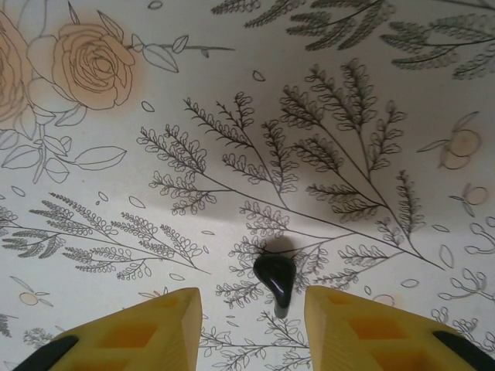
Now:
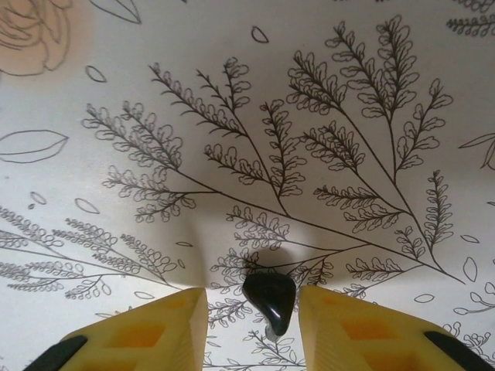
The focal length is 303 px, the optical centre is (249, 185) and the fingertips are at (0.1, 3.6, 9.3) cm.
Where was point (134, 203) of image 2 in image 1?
[171, 200]
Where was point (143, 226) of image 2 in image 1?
[177, 218]
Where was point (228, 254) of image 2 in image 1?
[242, 241]
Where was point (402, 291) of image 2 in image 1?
[389, 275]
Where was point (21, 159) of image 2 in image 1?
[93, 167]
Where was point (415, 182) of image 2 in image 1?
[386, 180]
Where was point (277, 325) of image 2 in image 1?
[280, 298]
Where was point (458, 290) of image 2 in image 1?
[439, 275]
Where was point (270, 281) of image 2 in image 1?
[275, 263]
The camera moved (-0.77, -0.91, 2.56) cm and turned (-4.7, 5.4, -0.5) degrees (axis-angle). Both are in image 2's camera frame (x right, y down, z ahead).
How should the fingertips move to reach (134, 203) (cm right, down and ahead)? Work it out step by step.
In image 1: (171, 200)
Lens distortion: small
With the camera's turn undone = (171, 200) rotated by (4.7, -5.4, 0.5) degrees = (140, 174)
Disparity in y = 174 - 203 = -29 px
Pixels from centre = 174 - 185 = -11 px
Depth = (focal length * move down - pixels from centre * move ahead) / disparity = (303 * (-0.91) - (-11) * 2.56) / (-29) = (-275.73 - (-28.16)) / (-29) = -247.57 / (-29) = 8.5 cm
Right of the camera = (x - centre x) * depth / focal length = (134 - 249) * 8.5 / 303 = -3.2 cm
Down from the camera = (y - centre y) * depth / focal length = (203 - 185) * 8.5 / 303 = 0.5 cm
From the fingertips = (right, down, depth) - fingertips = (-3.2, 0.5, 8.5) - (0.1, 3.6, 9.3) = (-3.3, -3.1, -0.8) cm
Is that point where the fingertips would close? no
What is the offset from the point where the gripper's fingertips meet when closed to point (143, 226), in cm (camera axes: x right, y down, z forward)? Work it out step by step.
In image 1: (177, 218)
Lens distortion: small
With the camera's turn undone = (177, 218) rotated by (4.7, -5.4, 0.5) degrees = (146, 193)
Disparity in y = 193 - 226 = -33 px
Pixels from centre = 193 - 185 = 8 px
Depth = (focal length * move down - pixels from centre * move ahead) / disparity = (303 * (-0.91) - 8 * 2.56) / (-33) = (-275.73 - 20.48) / (-33) = -296.21 / (-33) = 9.0 cm
Right of the camera = (x - centre x) * depth / focal length = (143 - 249) * 9.0 / 303 = -3.1 cm
Down from the camera = (y - centre y) * depth / focal length = (226 - 185) * 9.0 / 303 = 1.2 cm
From the fingertips = (right, down, depth) - fingertips = (-3.1, 1.2, 9.0) - (0.1, 3.6, 9.3) = (-3.2, -2.4, -0.3) cm
Is that point where the fingertips would close? no
